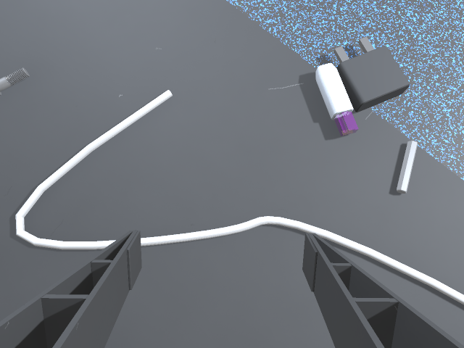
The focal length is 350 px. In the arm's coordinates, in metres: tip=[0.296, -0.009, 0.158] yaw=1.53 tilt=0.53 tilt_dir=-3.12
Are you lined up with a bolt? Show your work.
Bolt: at (13, 79)
Going straight down, the gripper lands at: (226, 258)
Offset right in the picture ~ -0.167 m
Offset up in the picture ~ 0.131 m
Picture right, in the arm's axes = (cos(yaw), sin(yaw)) = (cos(1.53), sin(1.53)) = (0.041, 0.999)
Picture up, in the arm's axes = (-sin(yaw), cos(yaw)) = (-0.999, 0.041)
Move = offset right * picture right + offset up * picture up = -0.167 * (0.041, 0.999) + 0.131 * (-0.999, 0.041) = (-0.138, -0.161) m
Target = tip + move = (0.296, -0.009) + (-0.138, -0.161) = (0.158, -0.170) m
Distance to move = sqrt((-0.138)**2 + (-0.161)**2) = 0.212 m
Lined up (within 0.02 m)? 0.212 >= 0.02, so no
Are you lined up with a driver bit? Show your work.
Driver bit: at (407, 167)
Going straight down, the gripper lands at: (226, 258)
Offset right in the picture ~ 0.127 m
Offset up in the picture ~ 0.065 m
Picture right, in the arm's axes = (cos(yaw), sin(yaw)) = (cos(1.53), sin(1.53)) = (0.041, 0.999)
Picture up, in the arm's axes = (-sin(yaw), cos(yaw)) = (-0.999, 0.041)
Move = offset right * picture right + offset up * picture up = 0.127 * (0.041, 0.999) + 0.065 * (-0.999, 0.041) = (-0.060, 0.130) m
Target = tip + move = (0.296, -0.009) + (-0.060, 0.130) = (0.236, 0.121) m
Distance to move = sqrt((-0.060)**2 + 0.130**2) = 0.143 m
Lined up (within 0.02 m)? 0.143 >= 0.02, so no
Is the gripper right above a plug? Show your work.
Plug: at (336, 98)
Going straight down, the gripper lands at: (226, 258)
Offset right in the picture ~ 0.078 m
Offset up in the picture ~ 0.114 m
Picture right, in the arm's axes = (cos(yaw), sin(yaw)) = (cos(1.53), sin(1.53)) = (0.041, 0.999)
Picture up, in the arm's axes = (-sin(yaw), cos(yaw)) = (-0.999, 0.041)
Move = offset right * picture right + offset up * picture up = 0.078 * (0.041, 0.999) + 0.114 * (-0.999, 0.041) = (-0.111, 0.083) m
Target = tip + move = (0.296, -0.009) + (-0.111, 0.083) = (0.185, 0.074) m
Distance to move = sqrt((-0.111)**2 + 0.083**2) = 0.139 m
Lined up (within 0.02 m)? 0.139 >= 0.02, so no
